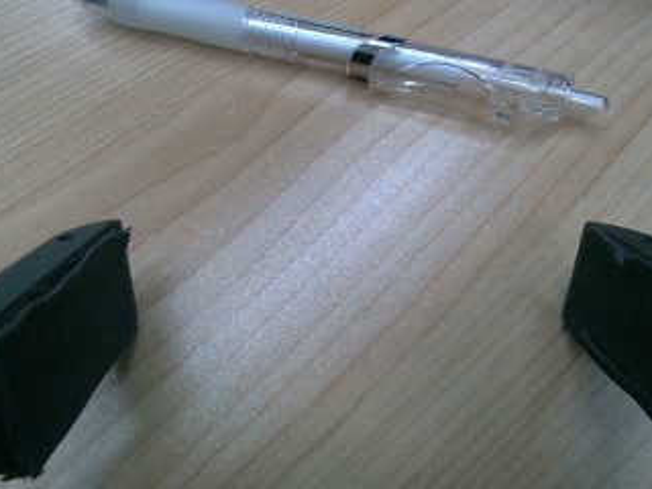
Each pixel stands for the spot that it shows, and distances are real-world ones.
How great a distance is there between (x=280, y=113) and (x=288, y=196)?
0.083ft

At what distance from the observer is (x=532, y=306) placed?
98 mm

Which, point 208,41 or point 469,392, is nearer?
point 469,392

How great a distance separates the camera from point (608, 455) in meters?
0.087

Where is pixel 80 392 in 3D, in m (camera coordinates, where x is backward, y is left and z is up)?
(-0.069, 0.039, -0.023)

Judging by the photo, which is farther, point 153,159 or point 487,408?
point 153,159

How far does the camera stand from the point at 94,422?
0.285ft

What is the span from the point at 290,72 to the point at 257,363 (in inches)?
3.10

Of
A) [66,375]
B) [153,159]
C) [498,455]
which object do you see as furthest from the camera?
[153,159]

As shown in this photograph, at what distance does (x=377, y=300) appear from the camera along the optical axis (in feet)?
0.321

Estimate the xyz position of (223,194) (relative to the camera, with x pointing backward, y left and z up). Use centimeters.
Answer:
(-10.7, 2.5, 1.2)

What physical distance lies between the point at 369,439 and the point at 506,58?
0.357 feet

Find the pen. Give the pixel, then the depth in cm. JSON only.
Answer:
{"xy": [349, 58], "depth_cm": 11.6}

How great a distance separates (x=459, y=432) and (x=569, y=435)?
0.022m

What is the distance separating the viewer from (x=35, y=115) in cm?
11.5

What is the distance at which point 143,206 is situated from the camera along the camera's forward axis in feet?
0.346

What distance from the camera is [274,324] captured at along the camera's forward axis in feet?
0.312

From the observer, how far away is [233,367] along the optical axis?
0.300 ft
